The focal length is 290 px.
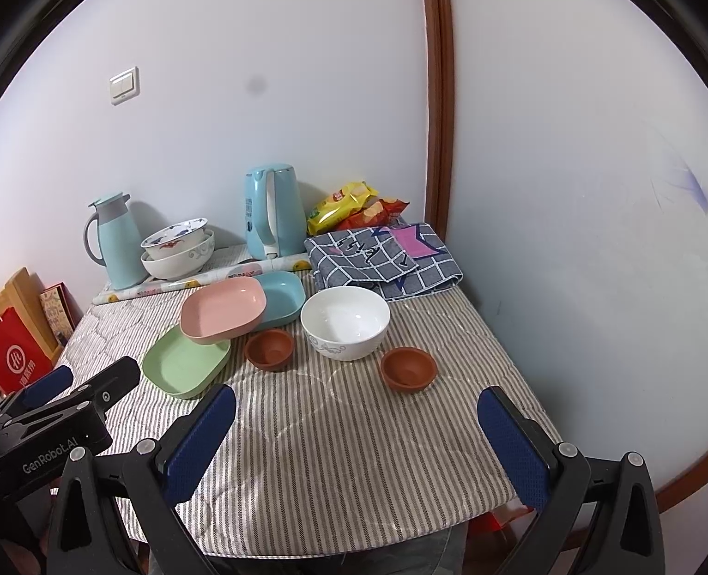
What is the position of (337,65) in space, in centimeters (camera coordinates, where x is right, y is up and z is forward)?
(-4.1, 54.6, 53.9)

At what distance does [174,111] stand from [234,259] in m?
0.432

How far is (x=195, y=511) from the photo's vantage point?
0.201 meters

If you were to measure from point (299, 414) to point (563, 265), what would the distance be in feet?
1.513

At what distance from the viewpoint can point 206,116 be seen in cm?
53.5

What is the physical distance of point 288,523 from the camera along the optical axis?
207 millimetres

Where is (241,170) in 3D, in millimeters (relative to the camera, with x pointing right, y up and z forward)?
(-281, 298, 634)

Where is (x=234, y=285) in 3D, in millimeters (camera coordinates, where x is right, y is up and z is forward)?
(-208, 6, 466)

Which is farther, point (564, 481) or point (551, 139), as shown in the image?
point (551, 139)

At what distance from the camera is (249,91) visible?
53.1 cm

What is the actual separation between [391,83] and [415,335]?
61.9 centimetres

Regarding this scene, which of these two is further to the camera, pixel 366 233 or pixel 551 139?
pixel 366 233

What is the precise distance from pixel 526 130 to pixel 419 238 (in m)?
0.313

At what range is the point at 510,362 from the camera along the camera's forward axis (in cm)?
37.4

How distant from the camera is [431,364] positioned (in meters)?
0.346

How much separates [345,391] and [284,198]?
41.0 cm

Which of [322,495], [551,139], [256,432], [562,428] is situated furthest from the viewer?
[562,428]

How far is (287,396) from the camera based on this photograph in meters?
0.341

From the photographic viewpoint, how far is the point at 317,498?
0.233 metres

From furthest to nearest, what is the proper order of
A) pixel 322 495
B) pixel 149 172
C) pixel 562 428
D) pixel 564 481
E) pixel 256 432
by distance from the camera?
pixel 149 172, pixel 562 428, pixel 256 432, pixel 322 495, pixel 564 481

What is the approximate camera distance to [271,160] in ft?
2.101

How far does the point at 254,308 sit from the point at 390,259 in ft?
0.886

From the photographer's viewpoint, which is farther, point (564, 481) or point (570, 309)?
point (570, 309)
